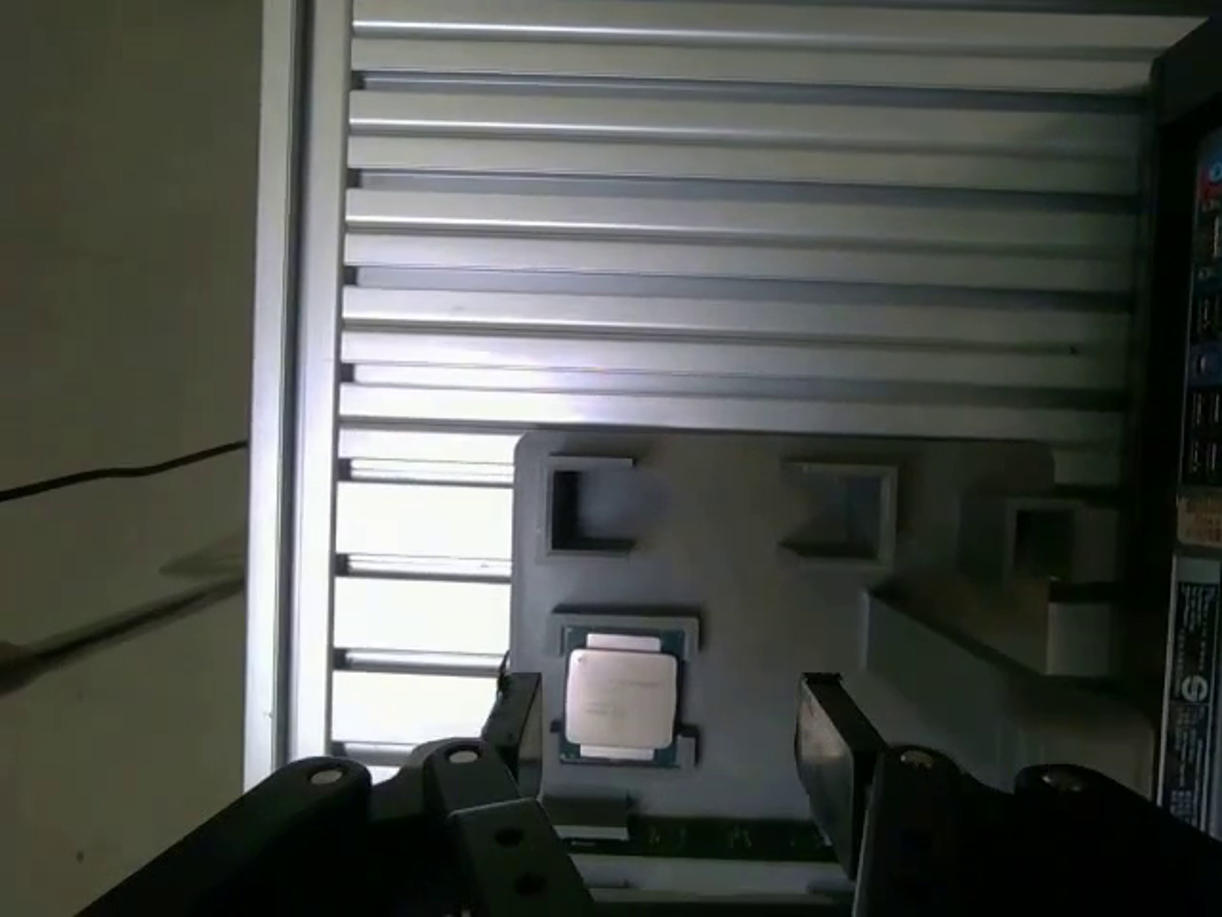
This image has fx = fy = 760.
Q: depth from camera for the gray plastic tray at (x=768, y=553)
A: 30.3 centimeters
